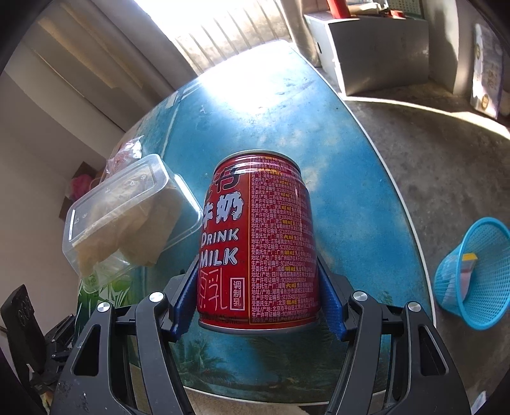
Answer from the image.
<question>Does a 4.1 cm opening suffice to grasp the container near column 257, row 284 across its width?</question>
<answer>No.</answer>
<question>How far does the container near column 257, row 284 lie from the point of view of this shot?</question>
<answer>~7.3 cm.</answer>
